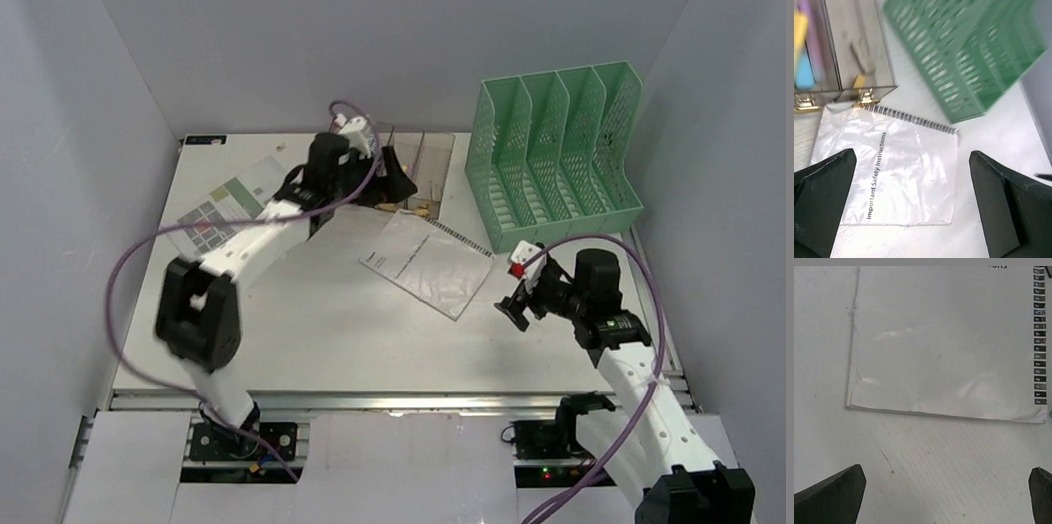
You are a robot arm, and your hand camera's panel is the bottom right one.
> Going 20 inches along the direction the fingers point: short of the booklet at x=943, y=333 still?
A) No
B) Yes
A) No
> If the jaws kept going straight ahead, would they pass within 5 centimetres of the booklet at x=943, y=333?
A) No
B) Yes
B) Yes
